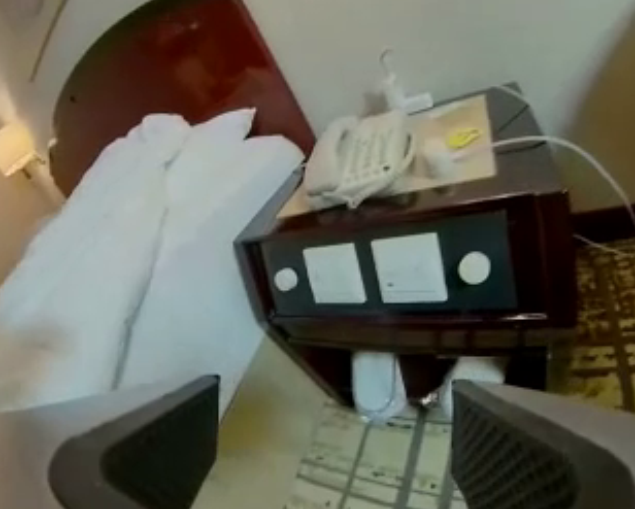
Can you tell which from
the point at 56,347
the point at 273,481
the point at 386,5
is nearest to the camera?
the point at 56,347

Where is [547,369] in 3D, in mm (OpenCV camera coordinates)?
(310, 164, 354)

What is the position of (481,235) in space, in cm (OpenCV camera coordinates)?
(18.6, -1.9, 32.7)

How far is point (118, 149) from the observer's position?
26.30 inches

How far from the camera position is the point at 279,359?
2.163 feet

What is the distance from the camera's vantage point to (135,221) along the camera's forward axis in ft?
1.573

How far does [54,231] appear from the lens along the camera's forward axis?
0.511 m

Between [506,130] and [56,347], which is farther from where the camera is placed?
[506,130]

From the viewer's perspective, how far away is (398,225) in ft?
1.244

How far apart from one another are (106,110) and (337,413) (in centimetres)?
140.8

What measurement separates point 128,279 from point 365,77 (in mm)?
657

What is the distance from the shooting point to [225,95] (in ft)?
2.745

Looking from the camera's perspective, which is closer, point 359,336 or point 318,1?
point 359,336

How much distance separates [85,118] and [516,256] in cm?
168.8

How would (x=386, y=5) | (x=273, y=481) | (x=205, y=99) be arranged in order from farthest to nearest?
(x=205, y=99) > (x=273, y=481) > (x=386, y=5)

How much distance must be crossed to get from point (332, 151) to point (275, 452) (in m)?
0.620

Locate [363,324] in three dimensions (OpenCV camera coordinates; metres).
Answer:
(0.067, 0.104, 0.452)

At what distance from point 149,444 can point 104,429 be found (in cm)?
1.2

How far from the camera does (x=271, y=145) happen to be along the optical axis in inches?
30.37

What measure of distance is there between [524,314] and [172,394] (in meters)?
0.378

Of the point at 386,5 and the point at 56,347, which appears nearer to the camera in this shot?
the point at 56,347

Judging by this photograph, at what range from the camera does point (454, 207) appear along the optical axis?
0.331 m

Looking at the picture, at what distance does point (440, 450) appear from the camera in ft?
1.870
